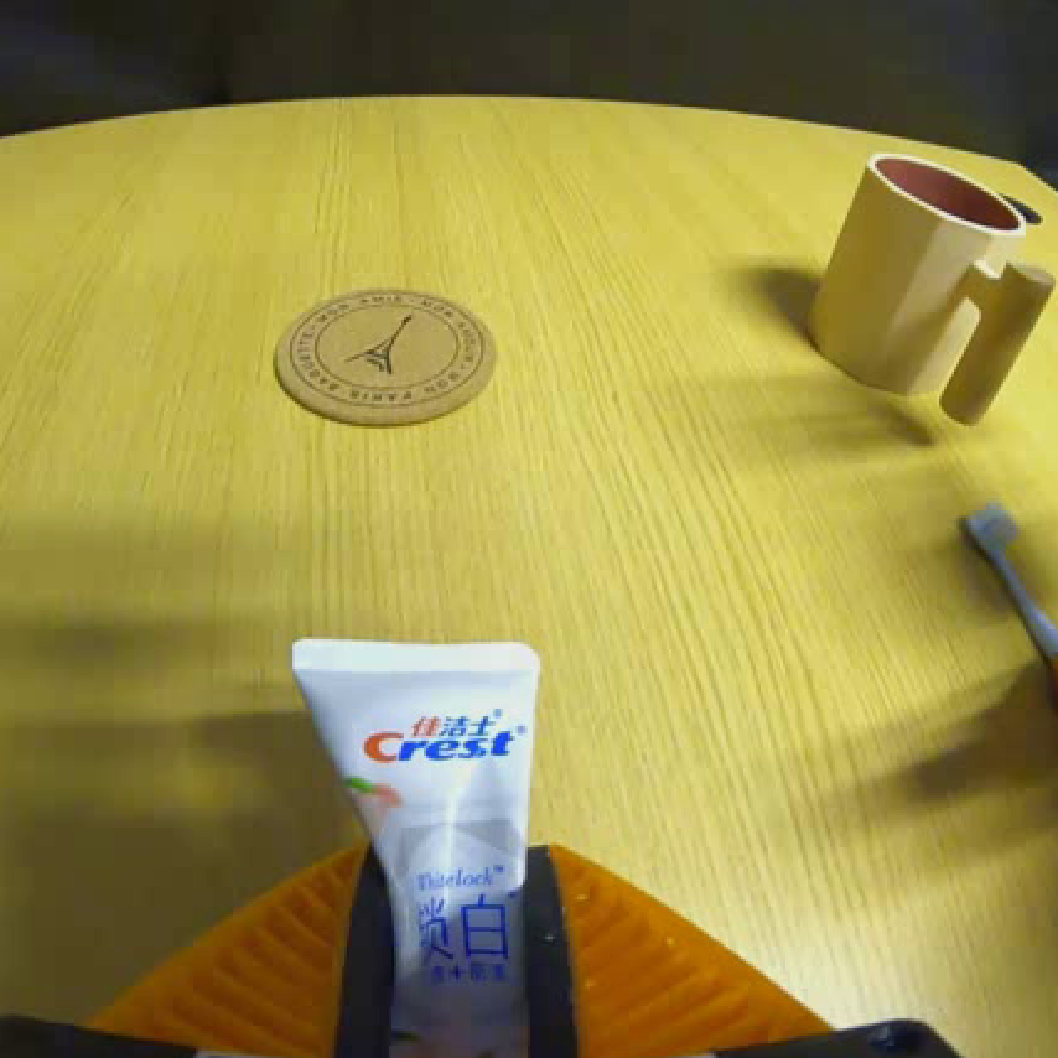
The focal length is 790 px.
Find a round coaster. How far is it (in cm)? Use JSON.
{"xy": [385, 355], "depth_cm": 32.1}
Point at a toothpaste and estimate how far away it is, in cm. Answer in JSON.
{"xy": [434, 789], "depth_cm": 12.1}
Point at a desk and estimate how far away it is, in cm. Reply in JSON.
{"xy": [1, 588], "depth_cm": 23.3}
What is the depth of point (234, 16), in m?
0.434
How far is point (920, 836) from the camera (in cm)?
18.9
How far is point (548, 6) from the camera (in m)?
0.448
